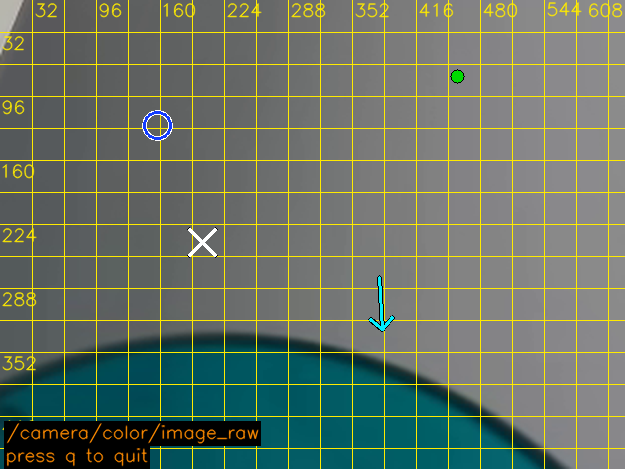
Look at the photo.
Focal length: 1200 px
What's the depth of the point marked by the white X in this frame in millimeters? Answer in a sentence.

I'd say 444 millimetres.

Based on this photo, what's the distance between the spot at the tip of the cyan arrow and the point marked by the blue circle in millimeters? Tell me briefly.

~116 millimetres

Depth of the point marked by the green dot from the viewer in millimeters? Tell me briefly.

439 millimetres, roughly.

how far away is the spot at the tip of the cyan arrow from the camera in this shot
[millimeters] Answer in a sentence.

I'd estimate 426 millimetres.

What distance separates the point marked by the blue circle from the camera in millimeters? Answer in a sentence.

Its depth is about 457 millimetres.

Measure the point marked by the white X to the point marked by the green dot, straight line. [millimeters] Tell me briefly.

Estimated: 109 millimetres.

